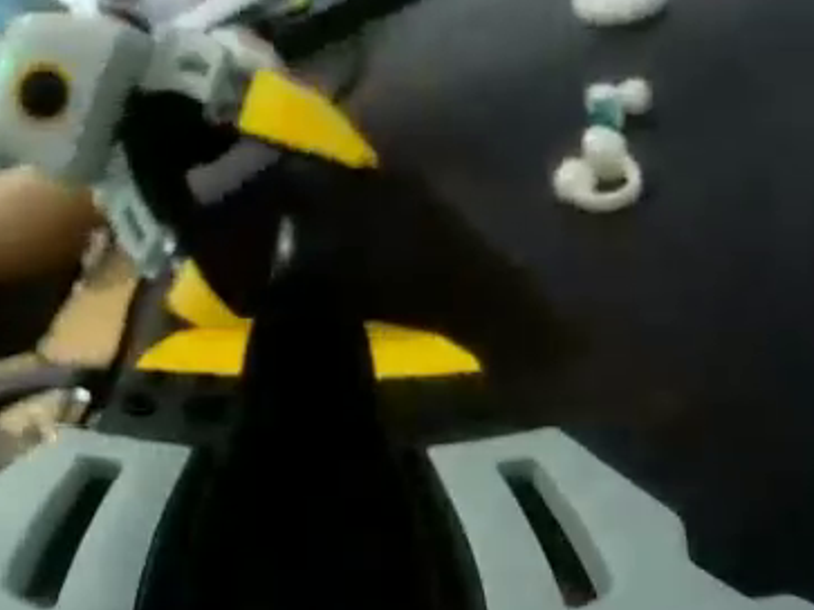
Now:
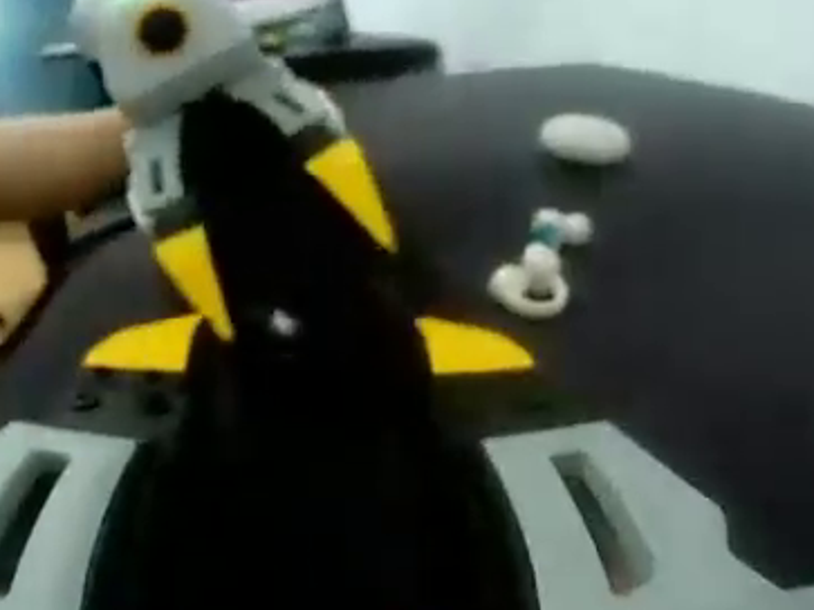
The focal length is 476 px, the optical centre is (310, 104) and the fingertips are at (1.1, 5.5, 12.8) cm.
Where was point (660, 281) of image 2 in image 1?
[736, 131]
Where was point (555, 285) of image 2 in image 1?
[626, 168]
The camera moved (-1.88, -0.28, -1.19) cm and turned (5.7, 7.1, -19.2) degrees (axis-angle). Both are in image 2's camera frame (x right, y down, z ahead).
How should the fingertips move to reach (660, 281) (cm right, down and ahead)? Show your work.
Same point in image 1: (736, 131)
Lens distortion: too large to triangulate
Estimated depth ≈ 13.5 cm
Right of the camera ≈ 13.3 cm
Down from the camera ≈ 6.7 cm
Offset = (right, down, depth) - fingertips = (13.3, 6.7, 13.5) - (1.1, 5.5, 12.8) = (12.2, 1.2, 0.7) cm
Between the fingers? no
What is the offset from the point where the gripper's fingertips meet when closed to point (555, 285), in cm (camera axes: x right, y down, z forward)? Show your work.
Same point in image 1: (626, 168)
Lens distortion: significant, but it mostly cancels in the depth
With the camera's turn undone = (626, 168) rotated by (-5.7, -7.1, 19.2) degrees = (512, 298)
Shift in x = 512 - 555 = -43 px
Pixels from centre = 512 - 310 = 202 px
Depth = (focal length · move right - pixels from centre · move ahead) / shift = (476 · (-1.88) - 202 · (-1.19)) / (-43) = (-894.88 - (-240.38)) / (-43) = -654.5 / (-43) = 15.2 cm
Right of the camera ≈ 9.2 cm
Down from the camera ≈ 6.8 cm
Offset = (right, down, depth) - fingertips = (9.2, 6.8, 15.2) - (1.1, 5.5, 12.8) = (8.1, 1.3, 2.4) cm
Between the fingers? no
